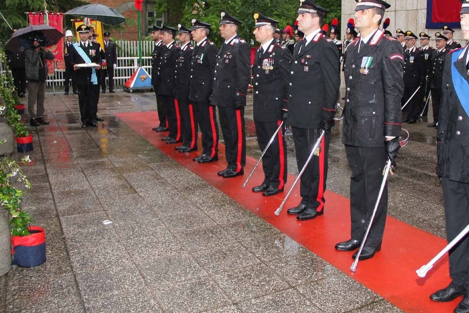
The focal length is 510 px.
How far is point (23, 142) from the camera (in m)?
8.320
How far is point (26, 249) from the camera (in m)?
4.102
